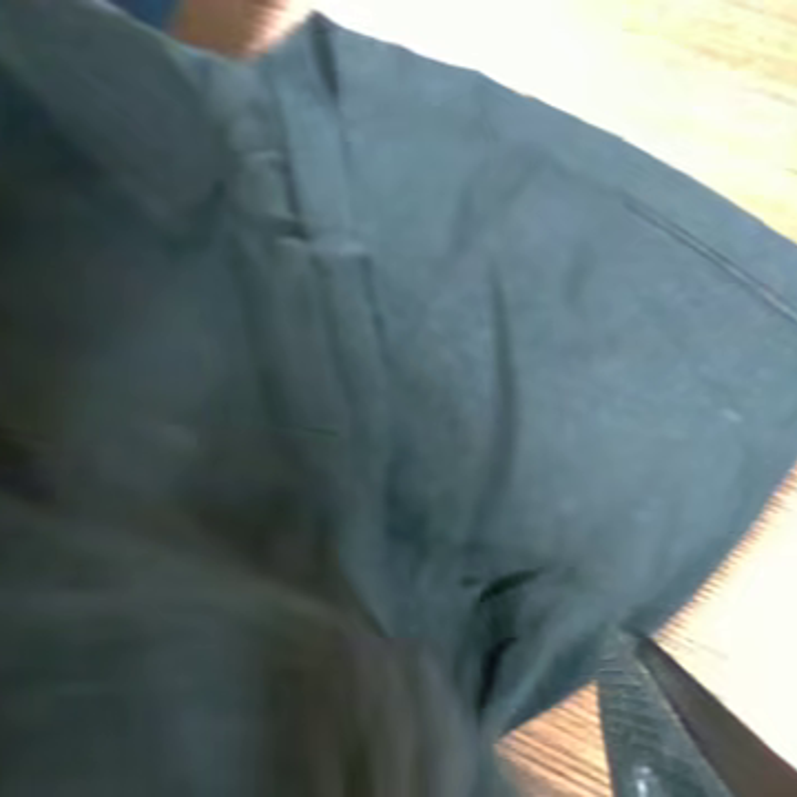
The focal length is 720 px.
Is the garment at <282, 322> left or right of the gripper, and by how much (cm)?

6.9cm to the left

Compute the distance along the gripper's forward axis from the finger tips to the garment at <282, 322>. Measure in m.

0.171m

